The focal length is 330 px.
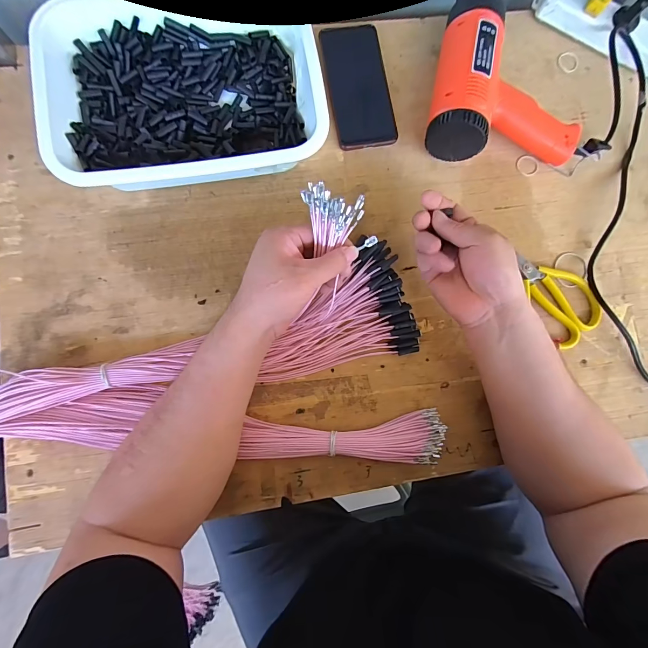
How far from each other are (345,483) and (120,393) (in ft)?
0.90

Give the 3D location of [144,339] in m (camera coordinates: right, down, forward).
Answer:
(-0.207, 0.018, 0.381)

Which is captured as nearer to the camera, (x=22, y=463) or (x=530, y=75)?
(x=22, y=463)

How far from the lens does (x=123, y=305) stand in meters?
0.39

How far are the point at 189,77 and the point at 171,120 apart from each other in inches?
2.59

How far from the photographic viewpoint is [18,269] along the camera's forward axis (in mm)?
381

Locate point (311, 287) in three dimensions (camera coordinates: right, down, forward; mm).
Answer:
(-12, -34, 306)

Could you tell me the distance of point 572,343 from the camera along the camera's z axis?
412 mm

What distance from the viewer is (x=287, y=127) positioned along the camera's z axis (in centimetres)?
40.1

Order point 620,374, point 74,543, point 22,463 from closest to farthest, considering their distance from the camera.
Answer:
point 74,543
point 22,463
point 620,374

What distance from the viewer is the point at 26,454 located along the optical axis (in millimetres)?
360

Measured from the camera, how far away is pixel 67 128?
0.35m

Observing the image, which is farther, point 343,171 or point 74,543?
point 343,171

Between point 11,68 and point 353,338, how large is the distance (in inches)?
21.56

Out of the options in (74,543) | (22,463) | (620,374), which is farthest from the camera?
(620,374)

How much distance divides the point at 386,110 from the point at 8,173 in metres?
0.47

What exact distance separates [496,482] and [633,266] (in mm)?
340

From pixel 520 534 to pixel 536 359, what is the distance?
0.28 metres

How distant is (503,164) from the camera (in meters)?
0.44

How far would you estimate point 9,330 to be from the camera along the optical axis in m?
0.37

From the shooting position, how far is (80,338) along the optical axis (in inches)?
14.89

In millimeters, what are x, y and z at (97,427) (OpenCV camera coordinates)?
(-244, 111, 354)

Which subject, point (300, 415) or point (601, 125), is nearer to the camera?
point (300, 415)
